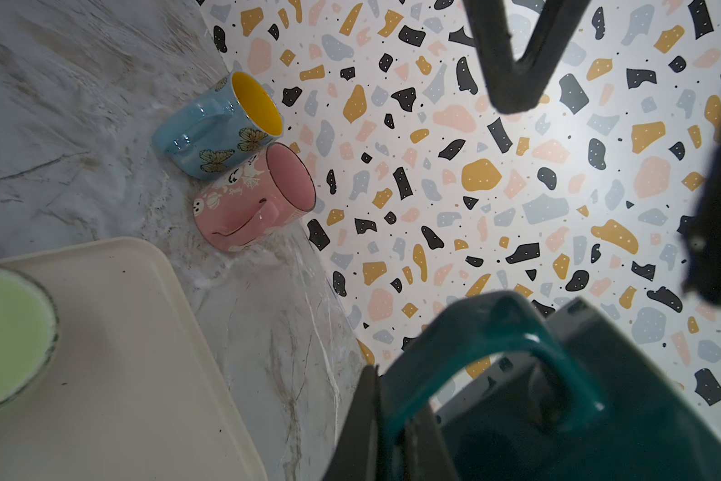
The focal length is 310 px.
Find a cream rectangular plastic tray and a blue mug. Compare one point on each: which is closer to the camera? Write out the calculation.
Cream rectangular plastic tray: pixel (130, 413), depth: about 22.9 cm
Blue mug: pixel (231, 121), depth: about 33.7 cm
Depths: 22.9 < 33.7
Closer to the camera: cream rectangular plastic tray
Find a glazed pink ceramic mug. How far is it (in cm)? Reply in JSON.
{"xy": [264, 195], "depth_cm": 32.7}
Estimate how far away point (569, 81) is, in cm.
49.6
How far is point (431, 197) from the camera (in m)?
0.56
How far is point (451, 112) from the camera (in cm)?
53.4
